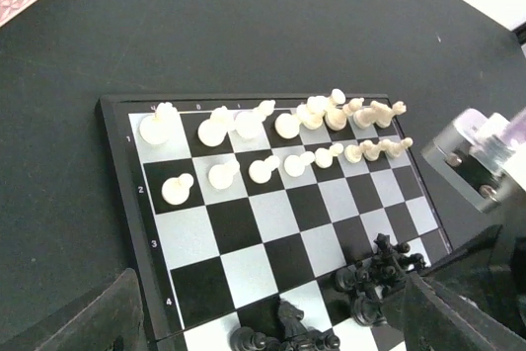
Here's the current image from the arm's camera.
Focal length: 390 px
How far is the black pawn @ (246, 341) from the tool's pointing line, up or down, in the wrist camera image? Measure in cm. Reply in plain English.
It's 10 cm down.
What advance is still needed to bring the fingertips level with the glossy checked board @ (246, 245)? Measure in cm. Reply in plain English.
Around 12 cm forward.
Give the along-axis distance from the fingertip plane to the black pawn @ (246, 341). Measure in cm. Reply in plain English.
Approximately 7 cm.
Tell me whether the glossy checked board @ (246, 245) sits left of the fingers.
yes
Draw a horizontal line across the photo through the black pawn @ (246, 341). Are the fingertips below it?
No.
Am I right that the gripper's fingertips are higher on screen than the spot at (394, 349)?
Yes.
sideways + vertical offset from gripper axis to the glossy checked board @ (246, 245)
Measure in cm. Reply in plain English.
Go 2 cm left and 8 cm down.
